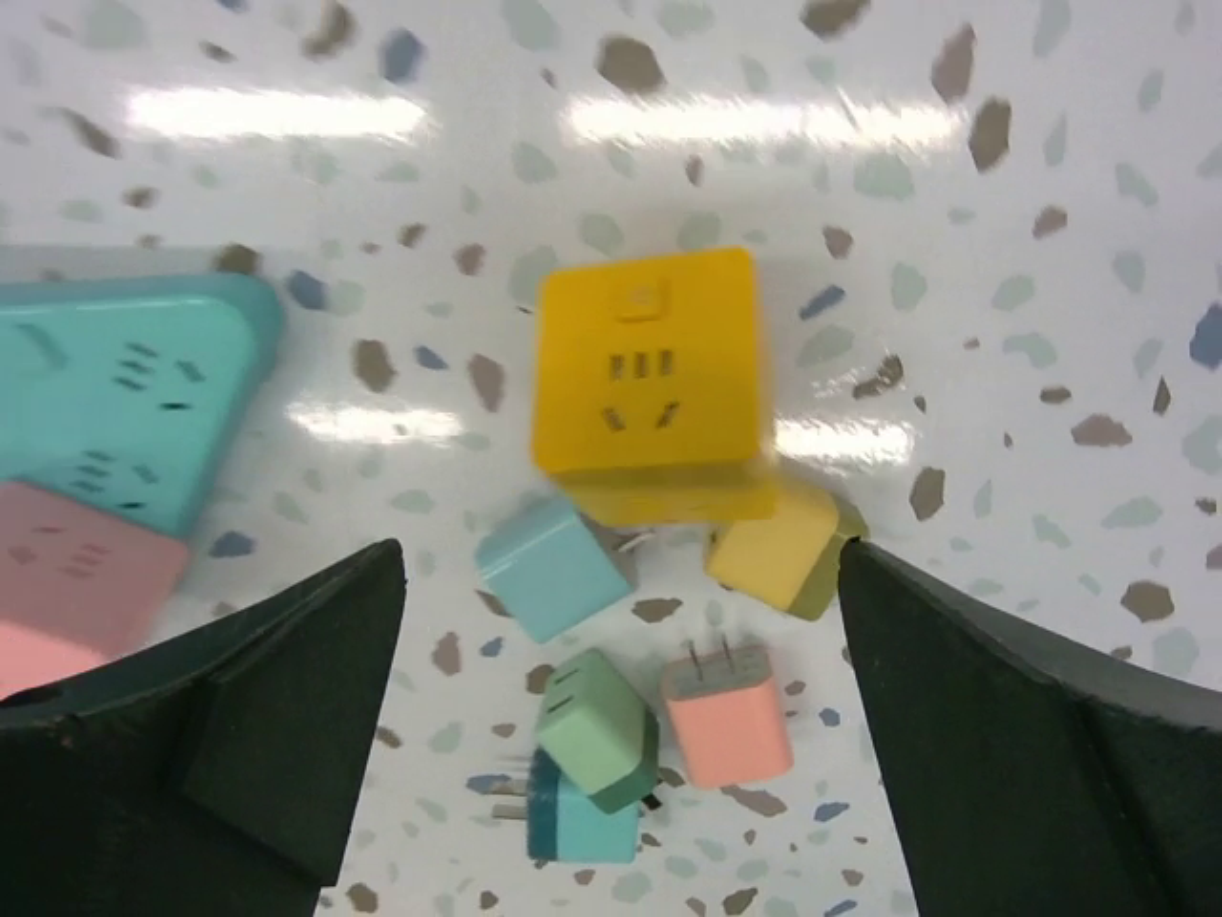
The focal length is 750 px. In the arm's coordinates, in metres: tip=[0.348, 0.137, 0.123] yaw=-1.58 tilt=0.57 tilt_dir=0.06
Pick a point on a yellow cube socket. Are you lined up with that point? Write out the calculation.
Yellow cube socket: pixel (655, 383)
Spot straight below the gripper: (628, 483)
Error right in the image: about 0.006 m
Error up in the image: about 0.026 m
Image right, in the arm's axes = (cos(yaw), sin(yaw)) = (cos(-1.58), sin(-1.58)) = (-0.009, -1.000)
Image up, in the arm's axes = (-sin(yaw), cos(yaw)) = (1.000, -0.009)
Move = error right * image right + error up * image up = 0.006 * (-0.009, -1.000) + 0.026 * (1.000, -0.009) = (0.026, -0.006) m
New position = tip + move = (0.348, 0.137) + (0.026, -0.006) = (0.374, 0.131) m
Length of the move = sqrt(0.026^2 + (-0.006)^2) = 0.027 m
Lined up (within 0.02 m)? 0.027 >= 0.02, so no
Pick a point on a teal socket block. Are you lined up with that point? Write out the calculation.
Teal socket block: pixel (554, 568)
Spot straight below the gripper: (628, 483)
Error right in the image: about -0.028 m
Error up in the image: about -0.048 m
Image right, in the arm's axes = (cos(yaw), sin(yaw)) = (cos(-1.58), sin(-1.58)) = (-0.009, -1.000)
Image up, in the arm's axes = (-sin(yaw), cos(yaw)) = (1.000, -0.009)
Move = error right * image right + error up * image up = -0.028 * (-0.009, -1.000) + (-0.048) * (1.000, -0.009) = (-0.048, 0.028) m
New position = tip + move = (0.348, 0.137) + (-0.048, 0.028) = (0.300, 0.165) m
Length of the move = sqrt((-0.048)^2 + 0.028^2) = 0.056 m
Lined up (within 0.02 m)? 0.056 >= 0.02, so no
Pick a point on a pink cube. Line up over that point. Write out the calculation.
Pink cube: pixel (86, 577)
Spot straight below the gripper: (628, 483)
Error right in the image: about -0.166 m
Error up in the image: about -0.038 m
Image right, in the arm's axes = (cos(yaw), sin(yaw)) = (cos(-1.58), sin(-1.58)) = (-0.009, -1.000)
Image up, in the arm's axes = (-sin(yaw), cos(yaw)) = (1.000, -0.009)
Move = error right * image right + error up * image up = -0.166 * (-0.009, -1.000) + (-0.038) * (1.000, -0.009) = (-0.037, 0.166) m
New position = tip + move = (0.348, 0.137) + (-0.037, 0.166) = (0.311, 0.303) m
Length of the move = sqrt((-0.037)^2 + 0.166^2) = 0.170 m
Already lined up (within 0.02 m)? 0.170 >= 0.02, so no
